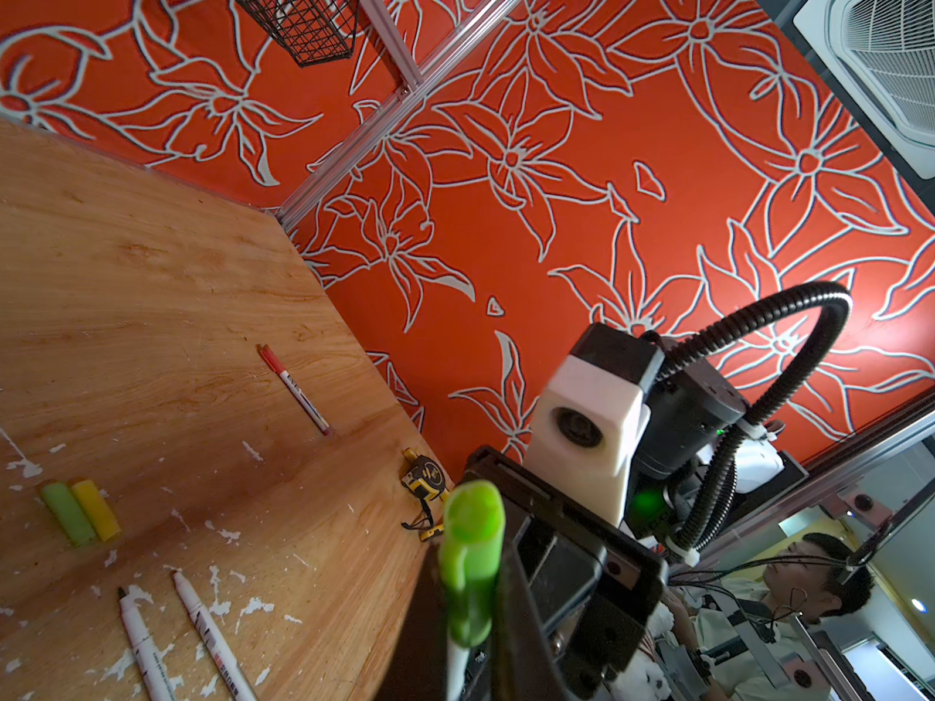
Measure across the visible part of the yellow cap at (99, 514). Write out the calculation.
Physical size: about 4.3 cm
Edges: (79, 481), (113, 536)
Size in the image = sqrt((113 - 79)^2 + (536 - 481)^2) = 65 px
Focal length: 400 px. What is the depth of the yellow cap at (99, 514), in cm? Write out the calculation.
Depth = focal length * physical size / size in the image = 400 * 4.3 / 65 = 26.5 cm
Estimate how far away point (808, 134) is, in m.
0.690
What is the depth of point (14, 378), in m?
0.287
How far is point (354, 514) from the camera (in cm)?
49.1
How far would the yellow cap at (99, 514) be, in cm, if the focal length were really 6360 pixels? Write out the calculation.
Depth = focal length * physical size / size in the image = 6360 * 4.3 / 65 = 420.7 cm
